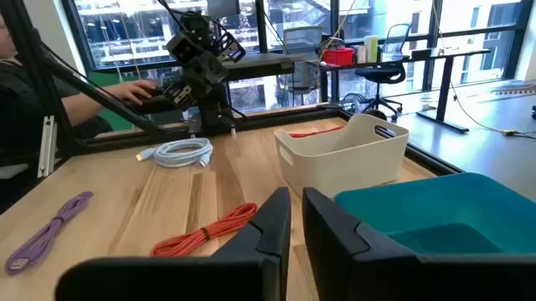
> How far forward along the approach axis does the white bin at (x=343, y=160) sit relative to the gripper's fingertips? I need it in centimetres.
About 25.9cm
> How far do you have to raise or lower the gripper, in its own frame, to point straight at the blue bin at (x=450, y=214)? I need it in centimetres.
Down 13.4cm
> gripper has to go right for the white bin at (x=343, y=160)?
Yes
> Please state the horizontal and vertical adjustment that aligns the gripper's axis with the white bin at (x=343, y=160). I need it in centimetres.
Right 8.9cm, down 9.1cm
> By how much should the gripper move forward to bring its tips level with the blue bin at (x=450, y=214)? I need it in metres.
About 0.187m
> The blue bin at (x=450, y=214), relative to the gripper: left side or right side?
Right
